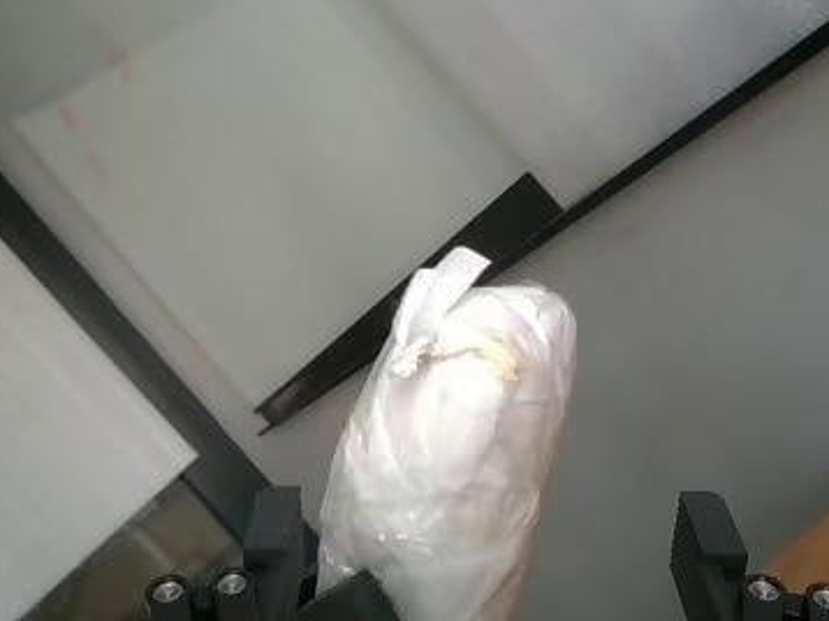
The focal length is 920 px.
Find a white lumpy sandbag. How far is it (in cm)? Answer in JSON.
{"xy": [445, 448], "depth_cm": 18.2}
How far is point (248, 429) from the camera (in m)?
2.28
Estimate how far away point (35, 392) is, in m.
2.38
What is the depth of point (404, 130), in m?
0.92
